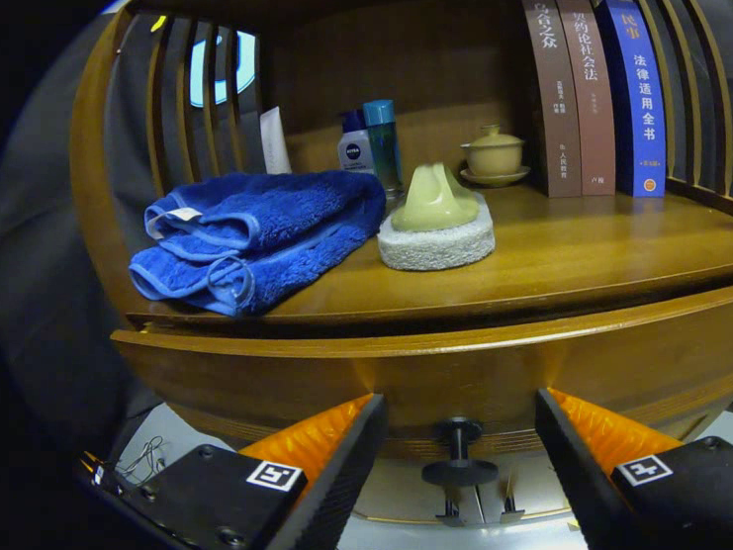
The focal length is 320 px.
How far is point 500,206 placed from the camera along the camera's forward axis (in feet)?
0.889

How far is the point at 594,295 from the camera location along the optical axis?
0.118 meters

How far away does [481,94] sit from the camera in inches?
14.22

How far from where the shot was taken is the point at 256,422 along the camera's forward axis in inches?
5.90

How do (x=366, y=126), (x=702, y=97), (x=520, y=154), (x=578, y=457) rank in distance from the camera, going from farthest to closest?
(x=366, y=126)
(x=520, y=154)
(x=702, y=97)
(x=578, y=457)

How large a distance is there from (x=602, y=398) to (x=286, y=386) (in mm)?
133

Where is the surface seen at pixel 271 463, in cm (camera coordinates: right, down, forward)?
(-3.3, 6.1, 7.6)

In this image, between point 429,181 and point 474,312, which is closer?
point 474,312

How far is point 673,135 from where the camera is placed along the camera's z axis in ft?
0.626

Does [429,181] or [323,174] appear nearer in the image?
[429,181]

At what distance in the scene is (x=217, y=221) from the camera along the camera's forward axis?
0.687ft

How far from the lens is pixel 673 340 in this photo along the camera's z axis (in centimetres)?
8.0

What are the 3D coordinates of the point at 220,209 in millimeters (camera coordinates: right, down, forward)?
(-110, -52, 215)

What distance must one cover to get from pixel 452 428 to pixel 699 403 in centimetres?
13.5

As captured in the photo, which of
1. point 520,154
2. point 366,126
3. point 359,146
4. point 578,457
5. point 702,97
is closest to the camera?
point 578,457

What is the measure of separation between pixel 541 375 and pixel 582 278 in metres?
0.064

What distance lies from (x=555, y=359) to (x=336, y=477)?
0.086 metres

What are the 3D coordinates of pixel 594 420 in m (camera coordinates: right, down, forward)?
(0.073, 0.060, 0.080)

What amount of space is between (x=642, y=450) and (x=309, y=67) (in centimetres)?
57.4

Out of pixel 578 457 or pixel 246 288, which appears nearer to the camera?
pixel 578 457

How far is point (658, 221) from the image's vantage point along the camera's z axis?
0.545 ft

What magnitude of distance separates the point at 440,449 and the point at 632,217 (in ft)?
0.766

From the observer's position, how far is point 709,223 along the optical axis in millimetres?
139
